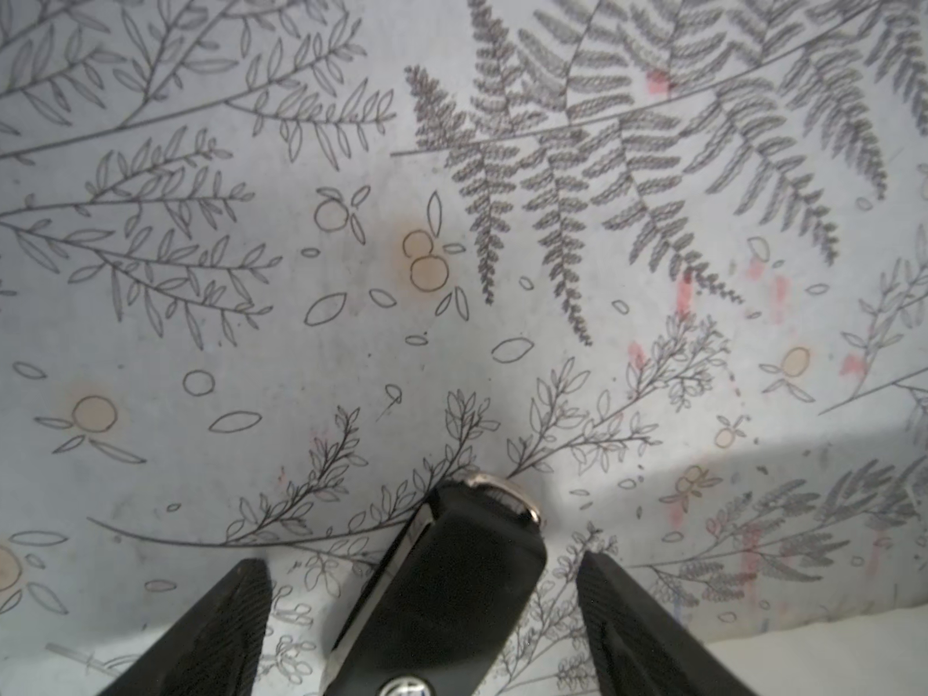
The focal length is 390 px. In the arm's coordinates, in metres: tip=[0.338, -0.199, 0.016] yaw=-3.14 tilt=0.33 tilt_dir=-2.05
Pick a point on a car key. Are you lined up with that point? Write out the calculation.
Car key: pixel (461, 543)
Spot straight below the gripper: (417, 571)
Error right in the picture ≈ 0.008 m
Error up in the picture ≈ 0.012 m
Picture right, in the arm's axes = (cos(yaw), sin(yaw)) = (cos(-3.14), sin(-3.14)) = (-1.000, -0.002)
Picture up, in the arm's axes = (-sin(yaw), cos(yaw)) = (0.002, -1.000)
Move = error right · picture right + error up · picture up = 0.008 · (-1.000, -0.002) + 0.012 · (0.002, -1.000) = (-0.008, -0.012) m
New position = tip + move = (0.338, -0.199) + (-0.008, -0.012) = (0.330, -0.211) m
Distance to move = √((-0.008)² + (-0.012)²) = 0.014 m
Lined up (within 0.02 m)? 0.014 < 0.02, so yes
